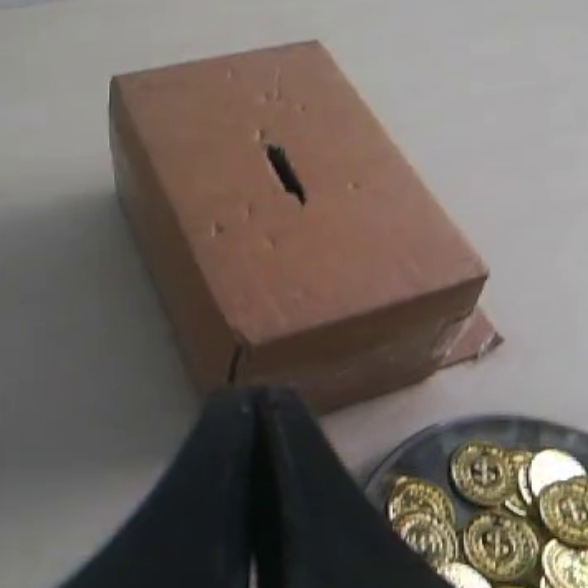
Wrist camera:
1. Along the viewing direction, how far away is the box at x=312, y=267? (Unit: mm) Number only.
383
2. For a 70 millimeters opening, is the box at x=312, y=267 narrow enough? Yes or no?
No.
